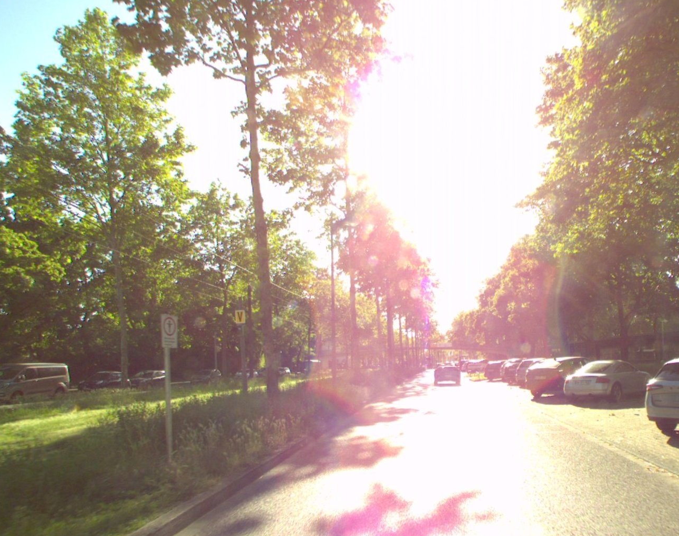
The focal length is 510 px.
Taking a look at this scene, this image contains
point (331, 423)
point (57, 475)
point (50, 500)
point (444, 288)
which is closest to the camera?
point (50, 500)

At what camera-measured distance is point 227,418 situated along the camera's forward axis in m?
10.6

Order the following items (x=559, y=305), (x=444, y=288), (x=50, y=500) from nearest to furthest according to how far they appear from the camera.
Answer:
1. (x=50, y=500)
2. (x=559, y=305)
3. (x=444, y=288)

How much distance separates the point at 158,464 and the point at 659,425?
870 cm

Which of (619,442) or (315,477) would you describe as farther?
(619,442)

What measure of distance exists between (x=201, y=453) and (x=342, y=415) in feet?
21.6

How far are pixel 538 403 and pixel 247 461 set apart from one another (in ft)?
41.0

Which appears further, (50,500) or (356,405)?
(356,405)

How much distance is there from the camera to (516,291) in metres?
38.9

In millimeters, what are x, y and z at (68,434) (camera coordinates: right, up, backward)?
(-5648, -3553, -11485)

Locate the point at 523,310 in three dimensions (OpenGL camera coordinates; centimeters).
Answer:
(1800, -392, -4769)

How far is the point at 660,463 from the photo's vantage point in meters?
6.34

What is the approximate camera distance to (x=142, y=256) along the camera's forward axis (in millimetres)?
44747

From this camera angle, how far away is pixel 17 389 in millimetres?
29223

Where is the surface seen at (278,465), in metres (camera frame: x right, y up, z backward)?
(-0.91, -2.95, -7.60)

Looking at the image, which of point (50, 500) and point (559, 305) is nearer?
point (50, 500)

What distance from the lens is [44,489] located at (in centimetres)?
535

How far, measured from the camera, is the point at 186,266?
115 feet

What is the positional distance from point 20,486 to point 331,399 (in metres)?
9.56

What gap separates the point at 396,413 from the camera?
1501 centimetres

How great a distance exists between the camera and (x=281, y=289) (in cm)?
4645

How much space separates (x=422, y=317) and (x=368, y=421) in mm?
58643

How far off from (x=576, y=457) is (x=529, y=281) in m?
28.5
